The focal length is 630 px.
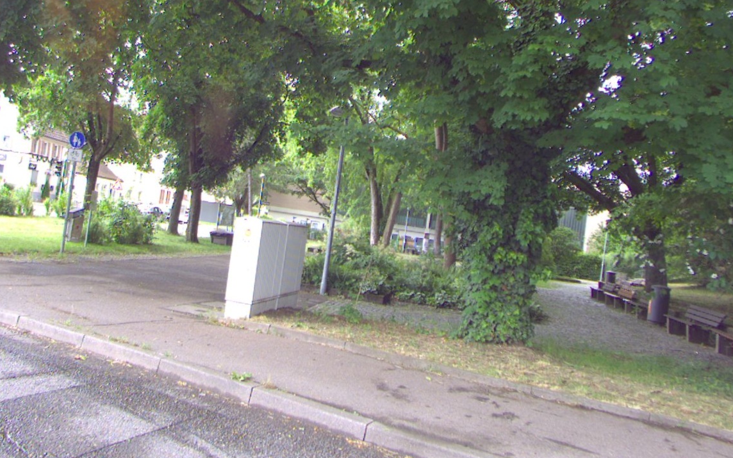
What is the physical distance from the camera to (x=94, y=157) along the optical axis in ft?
95.8

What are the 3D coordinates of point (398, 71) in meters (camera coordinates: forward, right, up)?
(7.89, 0.39, 1.88)

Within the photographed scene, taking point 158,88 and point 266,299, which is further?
point 158,88

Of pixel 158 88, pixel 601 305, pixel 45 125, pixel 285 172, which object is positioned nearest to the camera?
pixel 158 88

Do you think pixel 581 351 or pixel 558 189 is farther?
pixel 581 351

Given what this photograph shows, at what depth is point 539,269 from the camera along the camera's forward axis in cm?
867

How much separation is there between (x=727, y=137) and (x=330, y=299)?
8.30 meters

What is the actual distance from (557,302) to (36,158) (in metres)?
50.9

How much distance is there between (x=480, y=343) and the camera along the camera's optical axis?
28.5 ft

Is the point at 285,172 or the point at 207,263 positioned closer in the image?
the point at 207,263

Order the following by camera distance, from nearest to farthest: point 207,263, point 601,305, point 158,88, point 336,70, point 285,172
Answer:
point 336,70 → point 207,263 → point 158,88 → point 601,305 → point 285,172

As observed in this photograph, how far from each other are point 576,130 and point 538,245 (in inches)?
72.6

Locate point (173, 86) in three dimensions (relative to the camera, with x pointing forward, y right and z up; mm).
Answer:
(20858, -6571, 4680)

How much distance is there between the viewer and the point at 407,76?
797cm

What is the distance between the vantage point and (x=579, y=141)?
726 centimetres

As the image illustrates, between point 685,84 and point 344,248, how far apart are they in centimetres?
1082

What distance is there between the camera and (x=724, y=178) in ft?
20.9

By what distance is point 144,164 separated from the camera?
31248 mm

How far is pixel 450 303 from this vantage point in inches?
603

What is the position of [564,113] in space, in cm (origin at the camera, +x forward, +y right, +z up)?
(857, 254, 146)

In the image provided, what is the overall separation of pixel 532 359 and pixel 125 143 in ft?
89.2

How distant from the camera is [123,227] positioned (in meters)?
20.2

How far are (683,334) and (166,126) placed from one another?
55.7 feet
